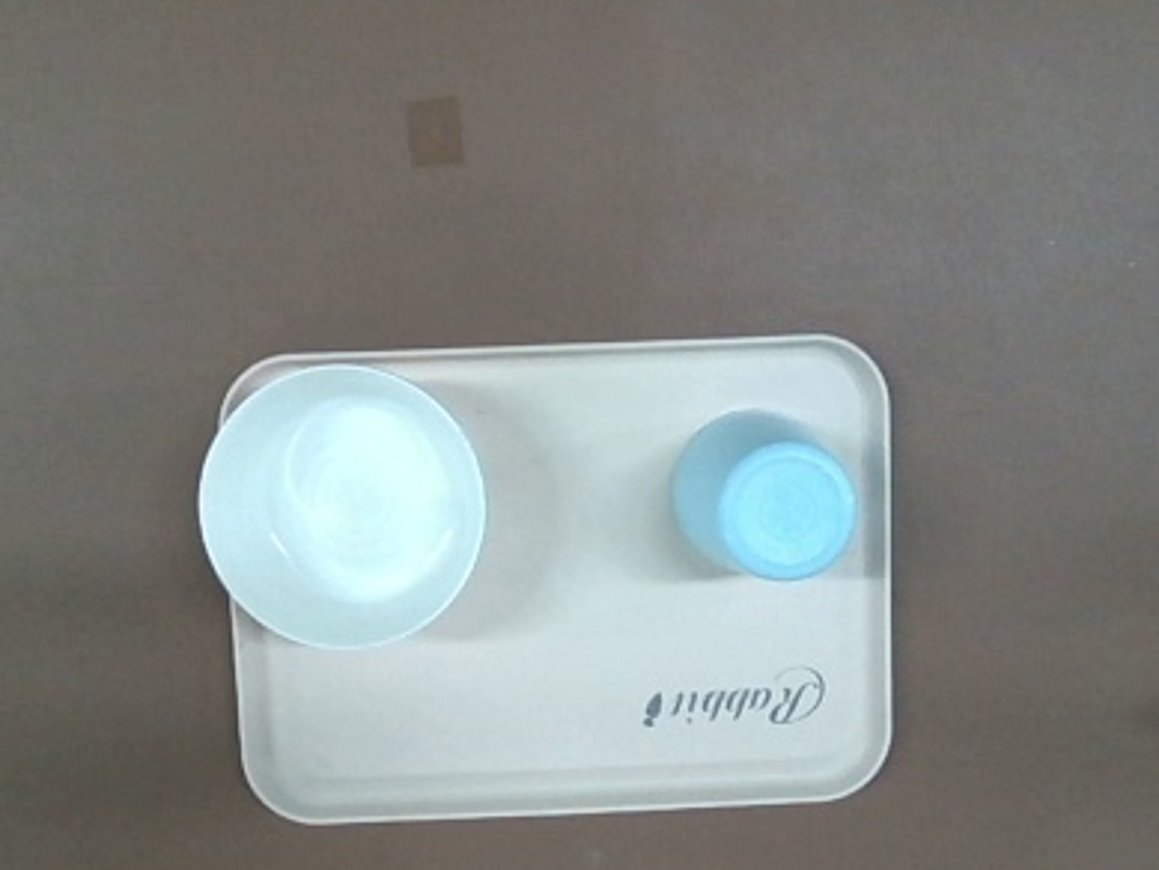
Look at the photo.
Do you know how wide the white bowl at pixel (341, 490) is in centimetres? Reply in plain English.

The white bowl at pixel (341, 490) is approximately 11.6 centimeters in width.

depth from camera for the tray
Answer in centimetres. Reply in plain English.

From where the picture was taken, the tray is about 54.6 centimeters away.

